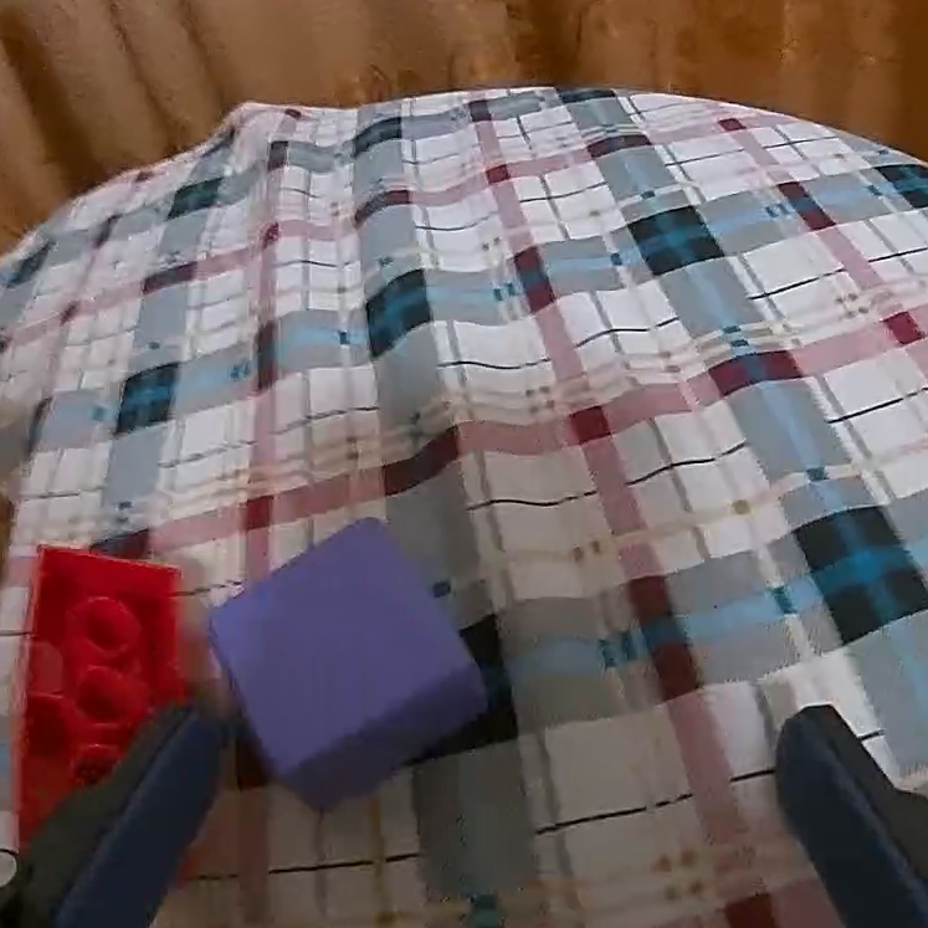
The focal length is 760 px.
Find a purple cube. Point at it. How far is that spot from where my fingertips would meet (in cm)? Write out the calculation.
Where the fingertips would meet: pixel (500, 710), depth ~ 12.9 cm
Purple cube: pixel (350, 673), depth ~ 11.9 cm
Forward = object depth - fingertip depth = 11.9 - 12.9 = -1.0 cm
Right of the fingertips ~ -2.4 cm
Down from the fingertips ~ -0.9 cm
Straight-line distance = sqrt(forward**2 + right**2 + down**2) = sqrt((-1.0)**2 + (-2.4)**2 + (-0.9)**2) = 2.8 cm
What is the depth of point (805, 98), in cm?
52.3
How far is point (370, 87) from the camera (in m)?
0.43
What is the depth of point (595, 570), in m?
0.14
